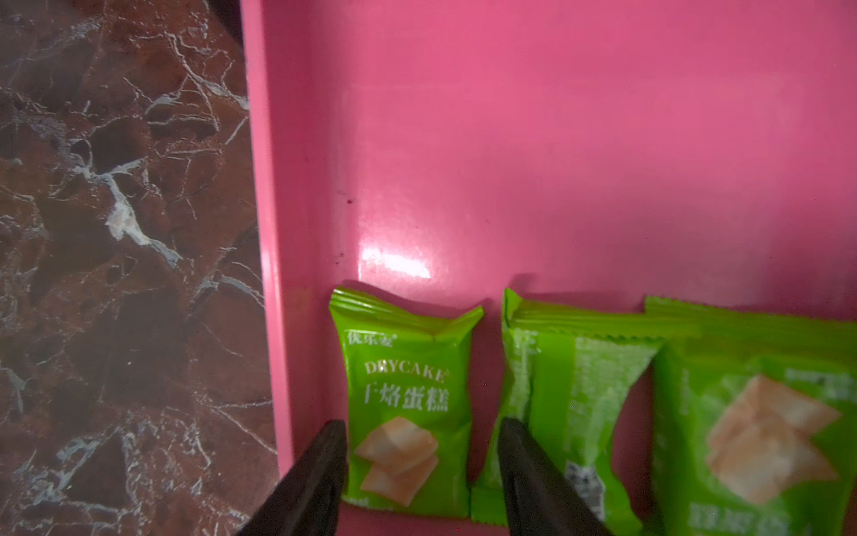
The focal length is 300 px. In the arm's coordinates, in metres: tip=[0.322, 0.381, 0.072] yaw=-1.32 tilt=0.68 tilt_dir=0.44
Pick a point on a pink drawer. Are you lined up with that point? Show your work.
Pink drawer: at (556, 139)
Where the gripper would land if it went straight down: (424, 431)
Offset right in the picture ≈ 0.043 m
Offset up in the picture ≈ 0.084 m
Picture right, in the arm's axes = (cos(yaw), sin(yaw)) = (cos(-1.32), sin(-1.32)) = (0.248, -0.969)
Picture up, in the arm's axes = (-sin(yaw), cos(yaw)) = (0.969, 0.248)
Move = offset right × picture right + offset up × picture up = 0.043 × (0.248, -0.969) + 0.084 × (0.969, 0.248) = (0.092, -0.021) m
Target = tip + move = (0.322, 0.381) + (0.092, -0.021) = (0.414, 0.360) m
Length of the move = √(0.092² + (-0.021)²) = 0.094 m
Lined up (within 0.02 m)? 0.094 ≥ 0.02, so no
